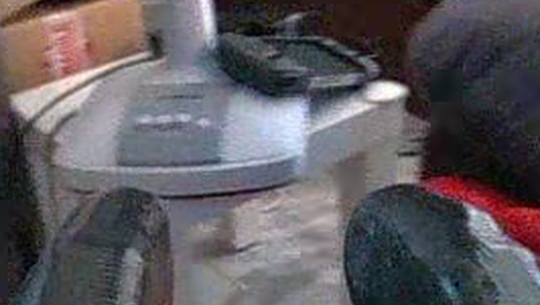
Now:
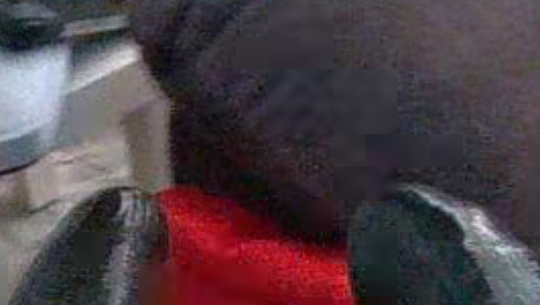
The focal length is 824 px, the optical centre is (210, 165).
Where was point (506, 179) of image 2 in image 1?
out of view
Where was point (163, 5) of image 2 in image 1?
[450, 46]
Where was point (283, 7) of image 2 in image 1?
out of view
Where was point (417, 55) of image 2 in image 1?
out of view
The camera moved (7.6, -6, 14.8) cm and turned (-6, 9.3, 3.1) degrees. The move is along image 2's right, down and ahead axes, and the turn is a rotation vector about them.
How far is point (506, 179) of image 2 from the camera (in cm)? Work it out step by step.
In image 1: out of view, so can't triangulate
Depth by eye ≈ 27.6 cm
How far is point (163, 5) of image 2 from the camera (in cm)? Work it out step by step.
In image 1: (450, 46)
Lens distortion: small
With the camera's turn undone = (450, 46) rotated by (6, -9.3, -3.1) degrees = (305, -48)
Parallax in x = 305 − 163 = 142 px
Pixels from centre = 305 − 210 = 95 px
Depth = (focal length × move right − pixels from centre × move ahead) ÷ parallax = (824 × 7.6 − 95 × 14.8) ÷ 142 = (6262.4 − 1406) ÷ 142 = 4856.4 ÷ 142 = 34.2 cm
